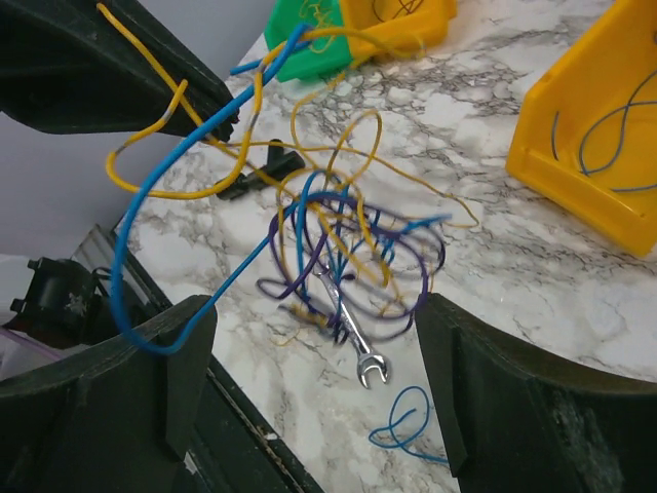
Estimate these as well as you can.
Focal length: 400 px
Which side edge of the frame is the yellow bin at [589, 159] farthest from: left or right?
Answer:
Left
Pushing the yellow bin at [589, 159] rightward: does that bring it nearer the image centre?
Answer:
No
